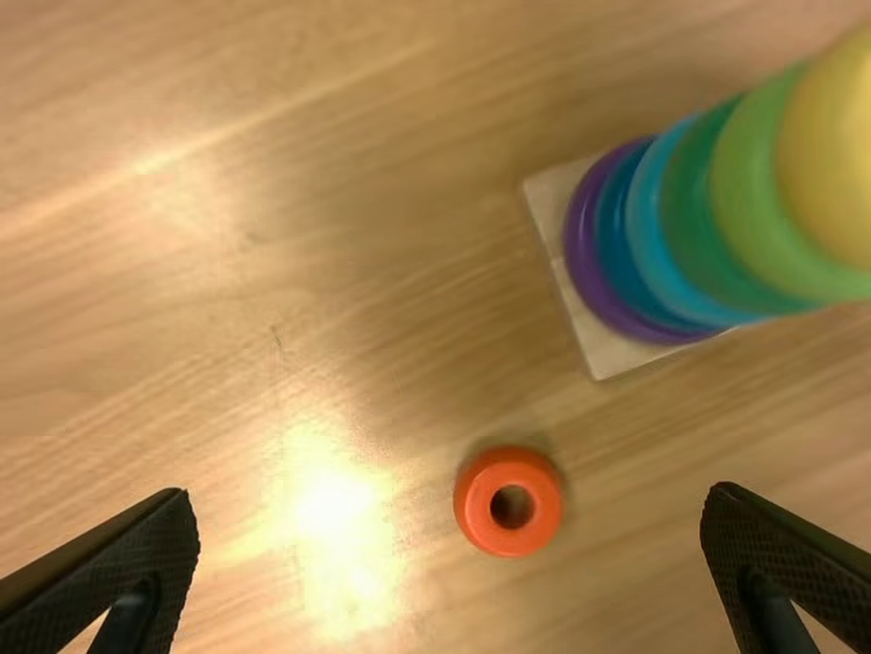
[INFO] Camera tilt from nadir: 1°
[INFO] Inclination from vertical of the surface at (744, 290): 6°
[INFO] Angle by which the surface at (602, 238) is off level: 79°
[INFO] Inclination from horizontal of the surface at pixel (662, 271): 80°
